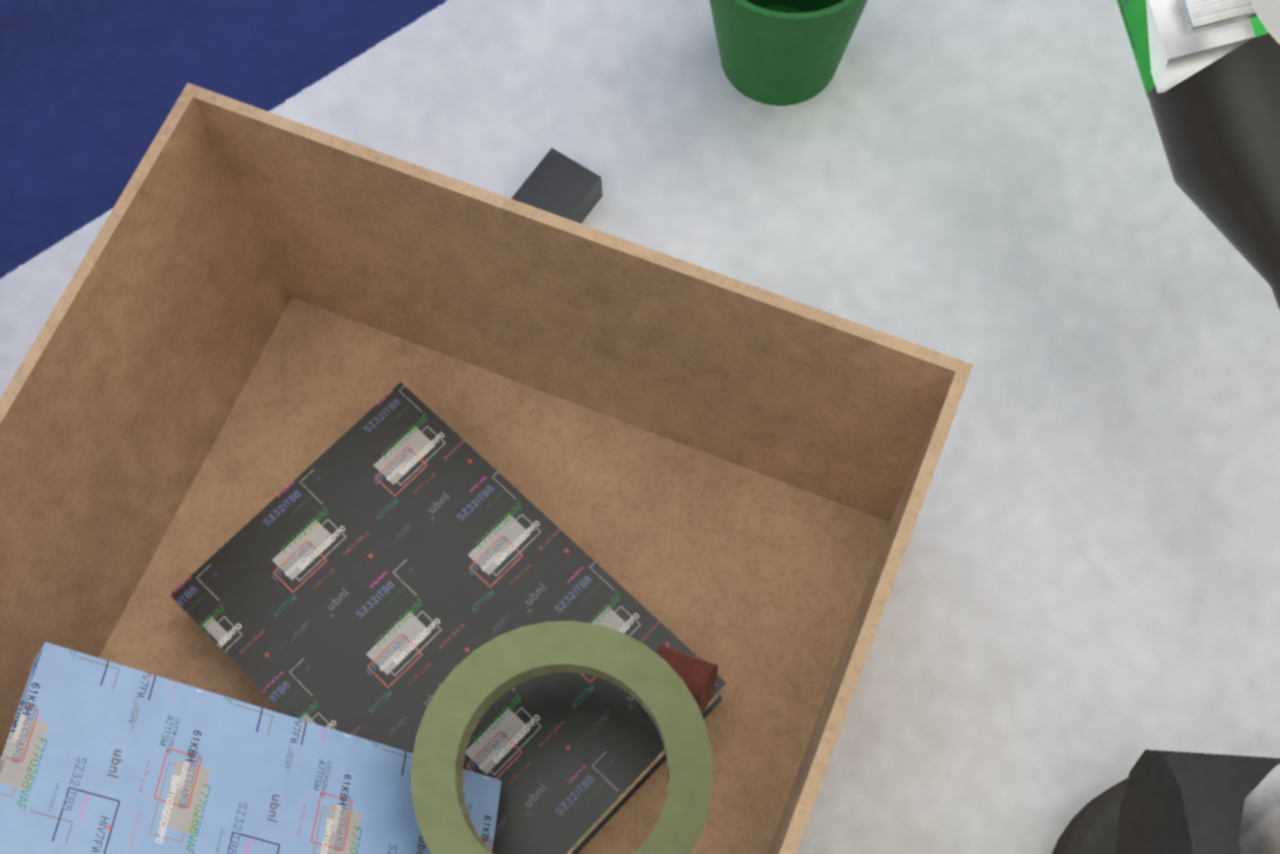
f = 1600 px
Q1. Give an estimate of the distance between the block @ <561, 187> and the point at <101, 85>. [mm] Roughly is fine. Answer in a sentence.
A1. From the block @ <561, 187> to the point at <101, 85> it is 320 millimetres.

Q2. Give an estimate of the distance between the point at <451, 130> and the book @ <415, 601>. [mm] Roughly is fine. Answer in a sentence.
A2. From the point at <451, 130> to the book @ <415, 601> it is 245 millimetres.

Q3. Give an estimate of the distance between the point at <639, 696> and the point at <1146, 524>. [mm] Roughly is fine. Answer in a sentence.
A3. From the point at <639, 696> to the point at <1146, 524> it is 258 millimetres.

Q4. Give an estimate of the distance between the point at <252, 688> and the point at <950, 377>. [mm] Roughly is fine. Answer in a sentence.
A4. From the point at <252, 688> to the point at <950, 377> it is 323 millimetres.

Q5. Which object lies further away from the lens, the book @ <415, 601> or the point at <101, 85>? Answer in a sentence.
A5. Of the book @ <415, 601> and the point at <101, 85>, the one farther from the camera is the point at <101, 85>.

